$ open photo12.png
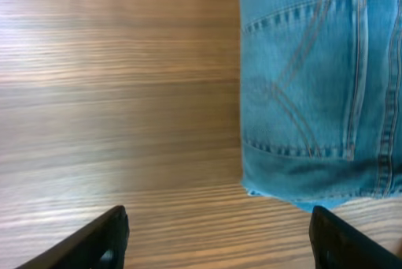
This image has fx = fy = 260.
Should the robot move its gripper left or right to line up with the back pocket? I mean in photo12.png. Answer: right
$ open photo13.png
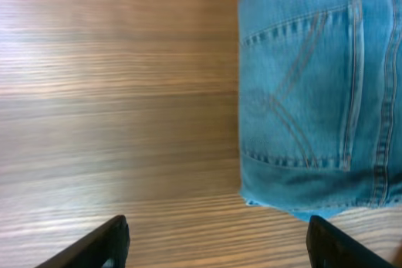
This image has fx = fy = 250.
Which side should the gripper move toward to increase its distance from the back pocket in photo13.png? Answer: left
